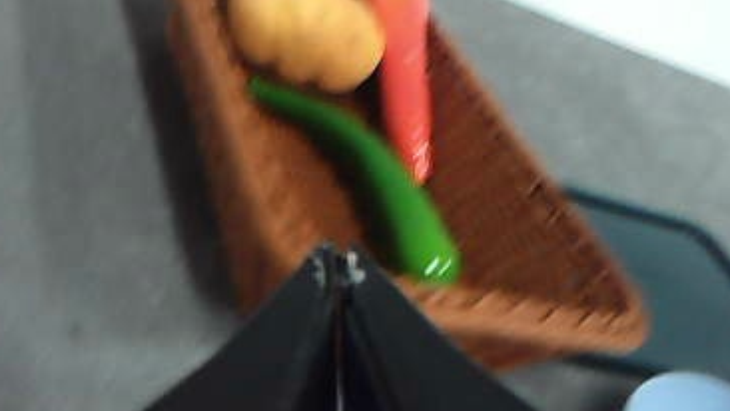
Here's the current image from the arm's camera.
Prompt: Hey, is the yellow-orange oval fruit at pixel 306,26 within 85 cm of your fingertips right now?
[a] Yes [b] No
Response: [a] Yes

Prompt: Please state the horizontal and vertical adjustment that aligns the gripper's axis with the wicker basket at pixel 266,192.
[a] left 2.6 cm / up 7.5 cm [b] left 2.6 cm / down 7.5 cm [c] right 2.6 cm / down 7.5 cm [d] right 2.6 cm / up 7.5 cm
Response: [b] left 2.6 cm / down 7.5 cm

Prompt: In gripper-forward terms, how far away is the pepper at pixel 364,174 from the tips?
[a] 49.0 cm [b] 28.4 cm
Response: [b] 28.4 cm

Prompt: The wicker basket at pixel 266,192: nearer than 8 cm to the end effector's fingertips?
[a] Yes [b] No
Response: [b] No

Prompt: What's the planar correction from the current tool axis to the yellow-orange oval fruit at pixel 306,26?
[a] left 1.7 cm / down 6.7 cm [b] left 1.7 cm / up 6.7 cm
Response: [a] left 1.7 cm / down 6.7 cm

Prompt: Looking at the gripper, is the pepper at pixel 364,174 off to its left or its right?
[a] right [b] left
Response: [a] right

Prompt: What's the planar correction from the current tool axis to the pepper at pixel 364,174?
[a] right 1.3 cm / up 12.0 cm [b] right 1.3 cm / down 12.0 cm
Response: [b] right 1.3 cm / down 12.0 cm

